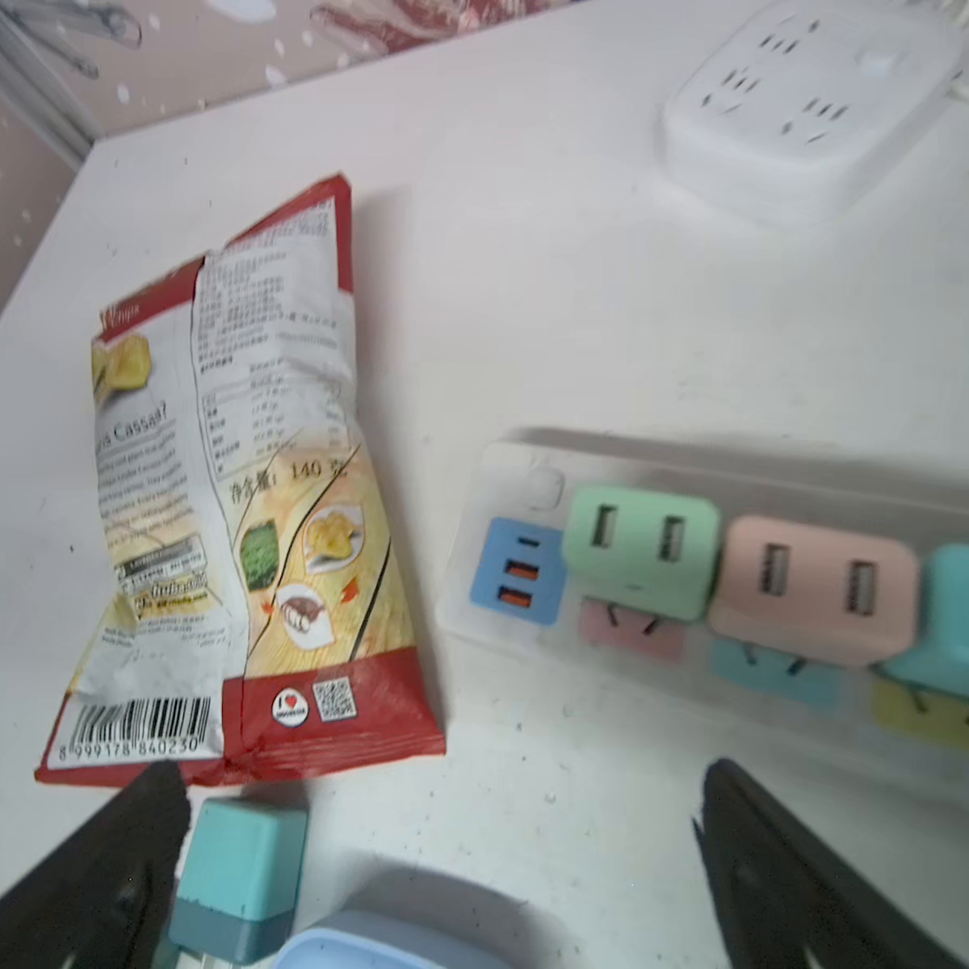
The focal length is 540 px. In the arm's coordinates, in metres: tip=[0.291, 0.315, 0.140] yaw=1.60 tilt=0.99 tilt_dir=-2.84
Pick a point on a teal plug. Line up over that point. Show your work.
Teal plug: at (241, 863)
Going straight down, the gripper lands at: (572, 774)
Offset right in the image: about -0.123 m
Offset up in the image: about -0.027 m
Image right, in the arm's axes = (cos(yaw), sin(yaw)) = (cos(1.60), sin(1.60)) = (-0.029, 1.000)
Image up, in the arm's axes = (-sin(yaw), cos(yaw)) = (-1.000, -0.029)
Move = offset right * image right + offset up * image up = -0.123 * (-0.029, 1.000) + (-0.027) * (-1.000, -0.029) = (0.031, -0.122) m
Target = tip + move = (0.291, 0.315) + (0.031, -0.122) = (0.322, 0.193) m
Length of the move = sqrt(0.031^2 + (-0.122)^2) = 0.126 m
Lined up before the move (within 0.02 m)? 0.126 >= 0.02, so no
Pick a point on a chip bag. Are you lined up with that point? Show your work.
Chip bag: at (241, 504)
Going straight down, the gripper lands at: (572, 774)
Offset right in the image: about -0.127 m
Offset up in the image: about 0.104 m
Image right, in the arm's axes = (cos(yaw), sin(yaw)) = (cos(1.60), sin(1.60)) = (-0.029, 1.000)
Image up, in the arm's axes = (-sin(yaw), cos(yaw)) = (-1.000, -0.029)
Move = offset right * image right + offset up * image up = -0.127 * (-0.029, 1.000) + 0.104 * (-1.000, -0.029) = (-0.100, -0.130) m
Target = tip + move = (0.291, 0.315) + (-0.100, -0.130) = (0.191, 0.185) m
Length of the move = sqrt((-0.100)^2 + (-0.130)^2) = 0.164 m
Lined up (within 0.02 m)? 0.164 >= 0.02, so no
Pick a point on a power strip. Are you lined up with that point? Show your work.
Power strip: at (510, 478)
Going straight down, the gripper lands at: (572, 774)
Offset right in the image: about -0.007 m
Offset up in the image: about 0.100 m
Image right, in the arm's axes = (cos(yaw), sin(yaw)) = (cos(1.60), sin(1.60)) = (-0.029, 1.000)
Image up, in the arm's axes = (-sin(yaw), cos(yaw)) = (-1.000, -0.029)
Move = offset right * image right + offset up * image up = -0.007 * (-0.029, 1.000) + 0.100 * (-1.000, -0.029) = (-0.100, -0.010) m
Target = tip + move = (0.291, 0.315) + (-0.100, -0.010) = (0.191, 0.305) m
Length of the move = sqrt((-0.100)^2 + (-0.010)^2) = 0.100 m
Lined up (within 0.02 m)? 0.100 >= 0.02, so no
